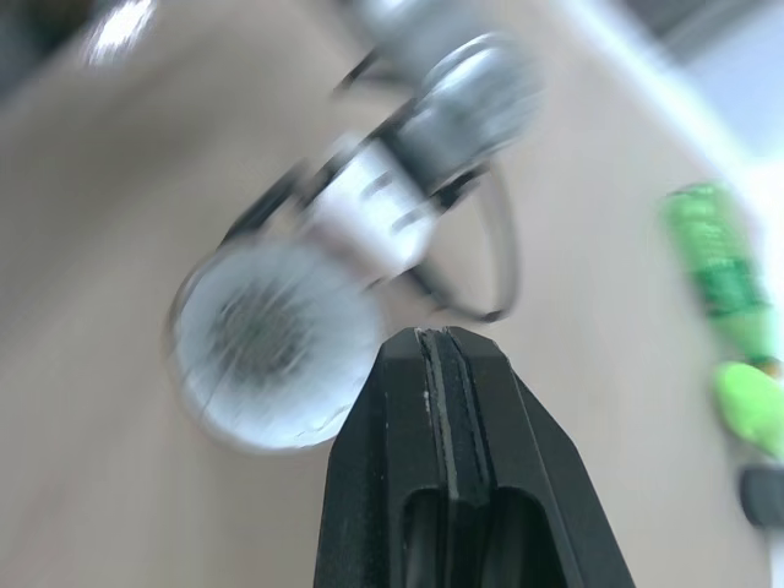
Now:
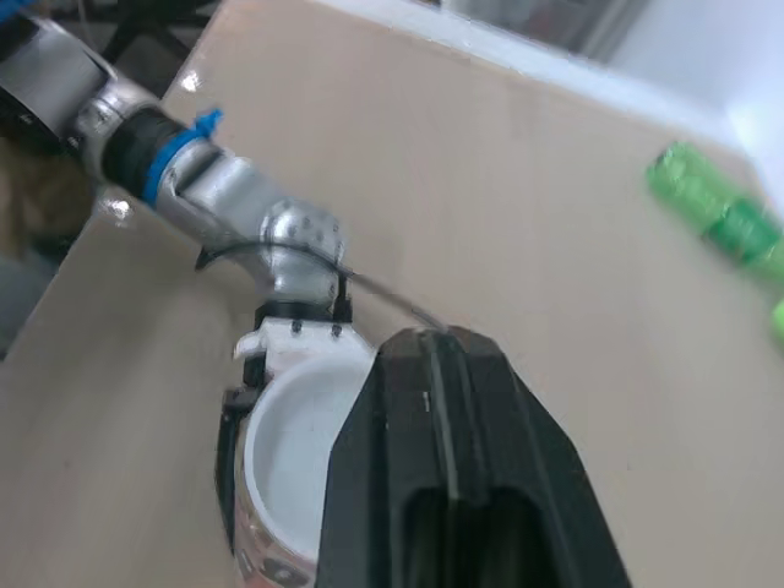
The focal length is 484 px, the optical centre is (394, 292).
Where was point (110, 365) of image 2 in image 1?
[83, 190]
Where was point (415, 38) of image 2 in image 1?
out of view
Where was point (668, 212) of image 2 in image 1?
[669, 246]
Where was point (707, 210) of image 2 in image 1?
[705, 258]
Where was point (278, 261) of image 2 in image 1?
moved
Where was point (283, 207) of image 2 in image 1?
moved
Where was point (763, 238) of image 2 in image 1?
[741, 300]
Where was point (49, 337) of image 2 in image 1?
[23, 134]
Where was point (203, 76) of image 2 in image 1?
out of view
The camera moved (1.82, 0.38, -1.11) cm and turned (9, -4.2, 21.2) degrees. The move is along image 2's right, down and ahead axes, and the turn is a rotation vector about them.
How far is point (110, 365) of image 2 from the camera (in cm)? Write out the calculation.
Same point in image 1: (83, 190)
Lens distortion: small
Without the rotation = (83, 190) rotated by (-9, 4.2, -21.2) degrees = (130, 375)
Shift in x = 130 − 110 = 20 px
Pixels from centre = 130 − 394 = -264 px
Depth = (focal length × move right − pixels from centre × move ahead) / shift = (484 × 1.82 − (-264) × (-1.11)) / 20 = (880.88 − 293.04) / 20 = 587.84 / 20 = 29.4 cm
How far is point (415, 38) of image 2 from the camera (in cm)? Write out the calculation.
Same point in image 1: out of view, so can't triangulate
Depth by eye ≈ 61.6 cm
